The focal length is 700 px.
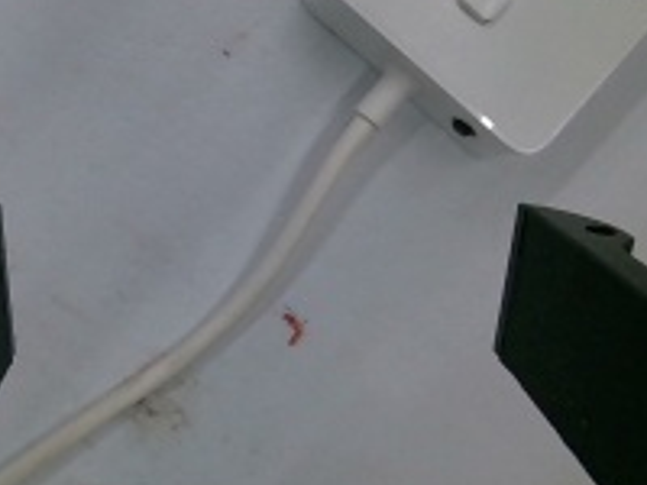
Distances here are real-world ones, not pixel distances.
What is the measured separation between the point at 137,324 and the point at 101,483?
56mm

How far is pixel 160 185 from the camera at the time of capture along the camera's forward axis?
223 mm

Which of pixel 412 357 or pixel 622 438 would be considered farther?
pixel 412 357

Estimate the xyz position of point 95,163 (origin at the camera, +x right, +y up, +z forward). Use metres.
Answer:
(-0.073, 0.026, 0.218)

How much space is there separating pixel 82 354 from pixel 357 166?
11.0 cm

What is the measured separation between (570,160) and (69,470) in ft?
0.645

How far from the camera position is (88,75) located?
21.5 cm

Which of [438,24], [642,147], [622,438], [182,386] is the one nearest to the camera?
[622,438]

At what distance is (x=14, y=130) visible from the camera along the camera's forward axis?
211mm

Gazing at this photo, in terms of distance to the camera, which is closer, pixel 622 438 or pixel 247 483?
pixel 622 438

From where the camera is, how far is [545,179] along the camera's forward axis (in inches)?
9.79

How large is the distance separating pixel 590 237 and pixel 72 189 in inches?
6.45

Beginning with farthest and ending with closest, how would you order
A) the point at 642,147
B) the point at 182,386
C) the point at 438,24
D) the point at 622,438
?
the point at 642,147, the point at 182,386, the point at 438,24, the point at 622,438

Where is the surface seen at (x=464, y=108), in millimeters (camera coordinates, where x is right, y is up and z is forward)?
(39, 38, 212)

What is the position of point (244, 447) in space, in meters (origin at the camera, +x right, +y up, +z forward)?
(-0.027, -0.070, 0.237)

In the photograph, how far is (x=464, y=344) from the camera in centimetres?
24.9

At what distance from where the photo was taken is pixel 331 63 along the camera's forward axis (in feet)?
0.755

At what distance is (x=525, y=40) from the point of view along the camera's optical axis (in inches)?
8.34

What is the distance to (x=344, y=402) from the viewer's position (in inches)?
9.54

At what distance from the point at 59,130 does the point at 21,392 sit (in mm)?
88

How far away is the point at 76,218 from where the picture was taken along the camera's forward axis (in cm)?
21.8

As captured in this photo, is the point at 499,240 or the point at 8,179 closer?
the point at 8,179

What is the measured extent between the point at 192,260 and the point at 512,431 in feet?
0.410
